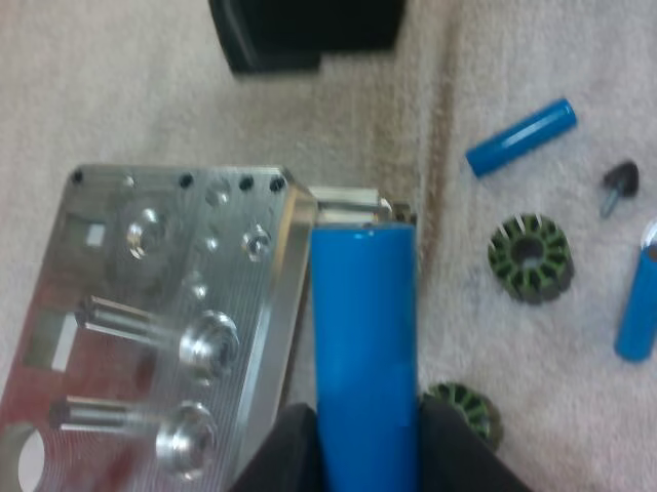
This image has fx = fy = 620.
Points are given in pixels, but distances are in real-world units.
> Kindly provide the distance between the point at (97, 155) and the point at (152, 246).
The point at (97, 155) and the point at (152, 246) sit about 17.1 centimeters from each other.
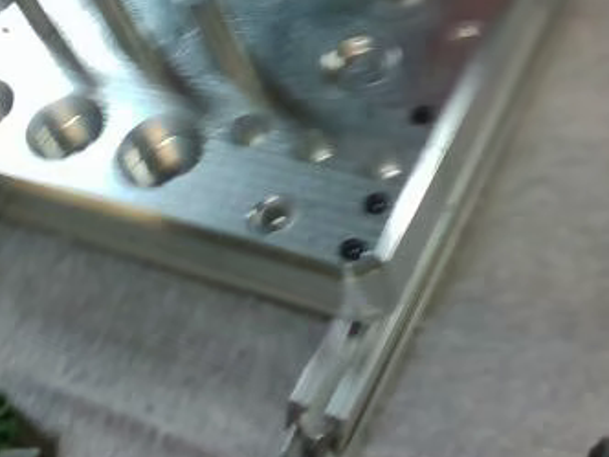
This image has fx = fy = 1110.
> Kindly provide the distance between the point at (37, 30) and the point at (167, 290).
The point at (37, 30) and the point at (167, 290) sit about 14.4 centimeters from each other.
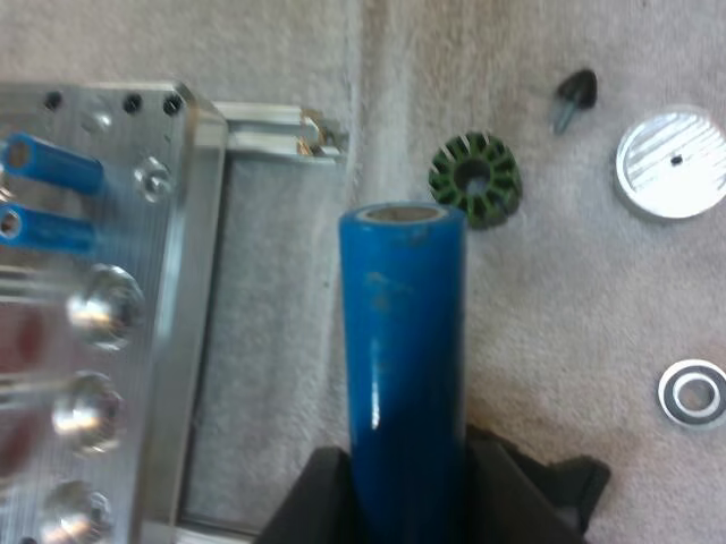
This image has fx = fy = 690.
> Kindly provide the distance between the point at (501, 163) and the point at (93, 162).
The point at (501, 163) and the point at (93, 162) sit about 19.6 centimeters from each other.
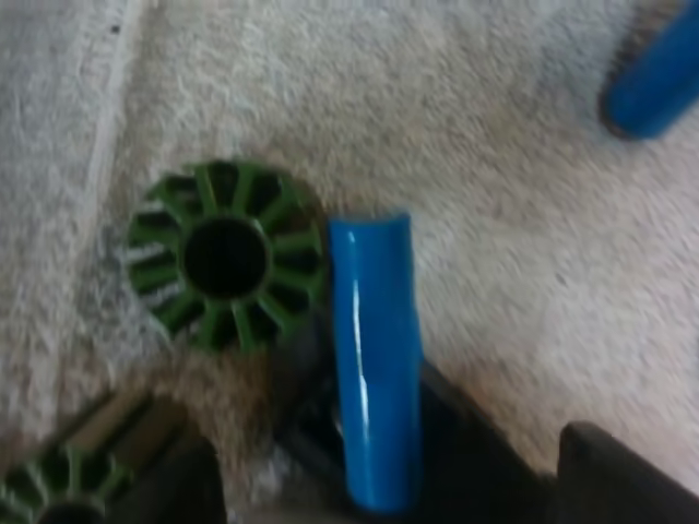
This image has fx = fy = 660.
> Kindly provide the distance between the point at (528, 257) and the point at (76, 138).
The point at (528, 257) and the point at (76, 138) sit about 12.1 centimeters from each other.
